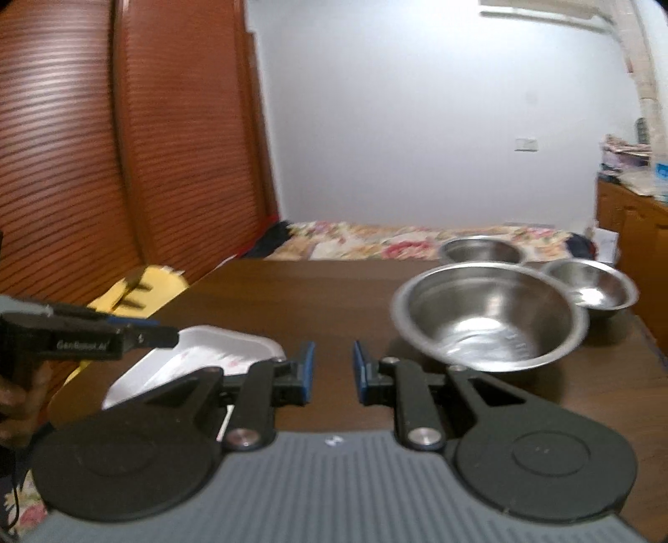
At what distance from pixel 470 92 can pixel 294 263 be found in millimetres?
1979

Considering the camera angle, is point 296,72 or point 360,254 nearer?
point 360,254

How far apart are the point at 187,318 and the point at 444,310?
35.8cm

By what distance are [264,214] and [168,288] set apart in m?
0.832

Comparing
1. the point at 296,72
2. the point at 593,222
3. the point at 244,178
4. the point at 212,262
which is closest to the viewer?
the point at 212,262

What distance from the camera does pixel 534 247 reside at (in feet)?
3.797

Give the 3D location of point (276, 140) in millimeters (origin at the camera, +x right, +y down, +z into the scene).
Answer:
(-501, -1119, 2394)

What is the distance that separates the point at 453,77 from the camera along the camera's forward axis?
1728 mm

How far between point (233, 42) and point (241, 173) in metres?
0.690

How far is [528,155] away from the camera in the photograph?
5.780 feet

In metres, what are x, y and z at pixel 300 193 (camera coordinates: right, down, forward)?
(-0.293, -0.668, 2.519)

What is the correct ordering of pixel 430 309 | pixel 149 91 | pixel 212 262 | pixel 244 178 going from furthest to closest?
pixel 244 178 > pixel 212 262 > pixel 149 91 > pixel 430 309

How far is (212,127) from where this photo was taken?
112.7cm

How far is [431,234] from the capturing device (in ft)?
4.771

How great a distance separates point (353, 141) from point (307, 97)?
53.2cm

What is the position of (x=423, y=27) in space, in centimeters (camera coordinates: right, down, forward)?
(62.7, -175.9, 162.3)

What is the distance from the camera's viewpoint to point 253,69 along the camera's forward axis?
1269mm

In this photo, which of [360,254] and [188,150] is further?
[360,254]

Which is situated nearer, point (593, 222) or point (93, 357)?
point (93, 357)

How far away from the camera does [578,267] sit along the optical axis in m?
0.323

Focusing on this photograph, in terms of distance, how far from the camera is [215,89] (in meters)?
1.100

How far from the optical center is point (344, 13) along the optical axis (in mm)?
1741

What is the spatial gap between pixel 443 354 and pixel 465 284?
0.147 m
